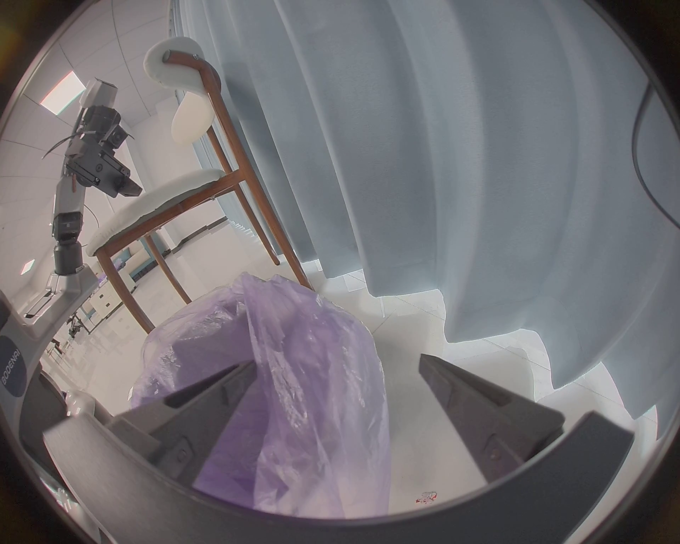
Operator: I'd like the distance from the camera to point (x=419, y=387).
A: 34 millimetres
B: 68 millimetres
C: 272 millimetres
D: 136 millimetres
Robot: C: 272 millimetres
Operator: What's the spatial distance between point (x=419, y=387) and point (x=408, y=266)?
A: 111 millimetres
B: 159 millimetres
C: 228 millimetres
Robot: C: 228 millimetres
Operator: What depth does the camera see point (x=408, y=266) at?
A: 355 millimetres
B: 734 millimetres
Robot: A: 355 millimetres
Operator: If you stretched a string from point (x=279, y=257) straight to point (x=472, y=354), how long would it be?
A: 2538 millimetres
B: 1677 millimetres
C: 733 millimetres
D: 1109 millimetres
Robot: C: 733 millimetres
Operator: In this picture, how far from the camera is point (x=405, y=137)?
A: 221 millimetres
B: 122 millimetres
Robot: A: 221 millimetres
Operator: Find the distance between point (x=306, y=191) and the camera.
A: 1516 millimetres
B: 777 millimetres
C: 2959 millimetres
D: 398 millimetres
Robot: D: 398 millimetres
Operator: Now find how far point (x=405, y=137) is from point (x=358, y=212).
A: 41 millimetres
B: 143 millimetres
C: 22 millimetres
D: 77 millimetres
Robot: B: 143 millimetres
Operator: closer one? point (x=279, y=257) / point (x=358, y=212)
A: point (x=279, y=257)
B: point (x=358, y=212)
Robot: B: point (x=358, y=212)
